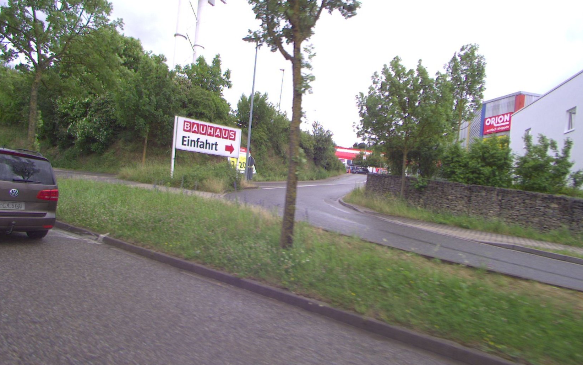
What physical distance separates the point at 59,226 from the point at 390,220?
9377 millimetres

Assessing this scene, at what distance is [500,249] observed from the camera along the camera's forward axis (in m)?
8.24

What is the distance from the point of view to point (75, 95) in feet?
43.3

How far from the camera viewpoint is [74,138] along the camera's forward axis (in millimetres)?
28697

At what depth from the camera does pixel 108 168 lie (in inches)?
1009

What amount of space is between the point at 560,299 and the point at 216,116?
29070 millimetres

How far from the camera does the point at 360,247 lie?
610 cm

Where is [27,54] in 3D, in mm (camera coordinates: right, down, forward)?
(-8404, -3905, 11154)

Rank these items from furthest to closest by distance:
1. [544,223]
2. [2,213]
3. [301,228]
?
1. [544,223]
2. [301,228]
3. [2,213]

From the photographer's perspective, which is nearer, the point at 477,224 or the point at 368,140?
the point at 477,224

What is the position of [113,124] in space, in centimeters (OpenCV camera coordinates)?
(-1369, -428, 2687)

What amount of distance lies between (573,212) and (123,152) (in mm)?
26346

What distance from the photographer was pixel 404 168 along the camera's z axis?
14.6 m

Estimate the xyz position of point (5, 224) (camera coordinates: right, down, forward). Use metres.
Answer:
(-4.22, 0.60, 5.09)

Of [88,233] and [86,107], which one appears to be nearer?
[88,233]

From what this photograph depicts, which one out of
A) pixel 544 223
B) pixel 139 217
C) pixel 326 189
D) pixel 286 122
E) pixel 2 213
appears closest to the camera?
pixel 2 213

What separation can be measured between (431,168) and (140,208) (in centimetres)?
1318

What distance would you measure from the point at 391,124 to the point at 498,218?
18.4ft

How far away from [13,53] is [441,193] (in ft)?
54.7

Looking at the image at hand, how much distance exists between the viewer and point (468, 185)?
13.3 meters

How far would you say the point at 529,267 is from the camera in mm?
6381

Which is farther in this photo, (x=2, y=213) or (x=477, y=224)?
(x=477, y=224)

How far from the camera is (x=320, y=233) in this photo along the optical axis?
22.6 ft
